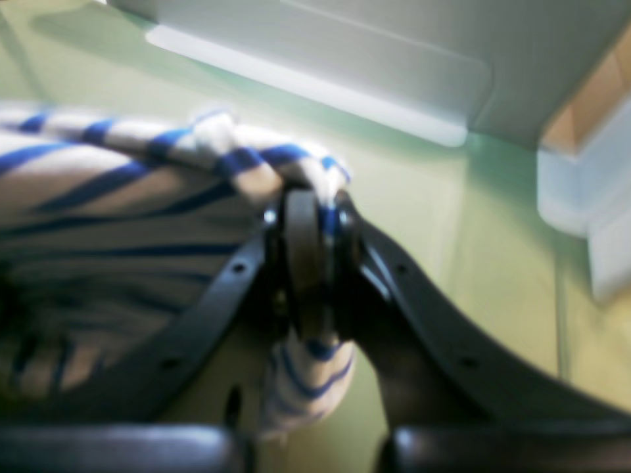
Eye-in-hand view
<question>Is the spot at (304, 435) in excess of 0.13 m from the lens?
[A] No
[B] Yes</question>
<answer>B</answer>
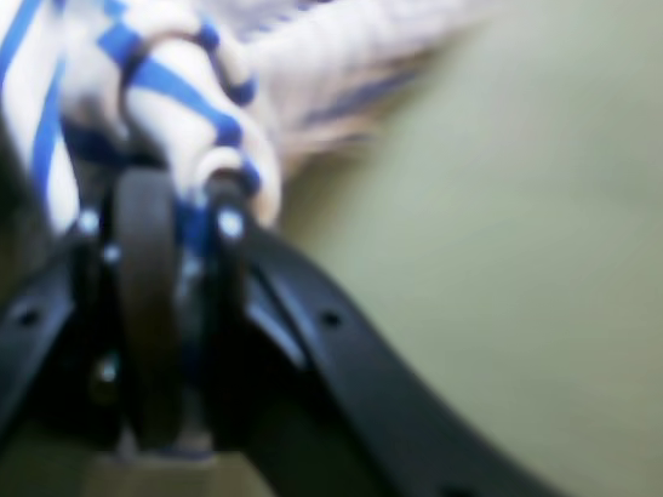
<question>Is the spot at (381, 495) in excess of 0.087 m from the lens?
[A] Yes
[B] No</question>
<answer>B</answer>
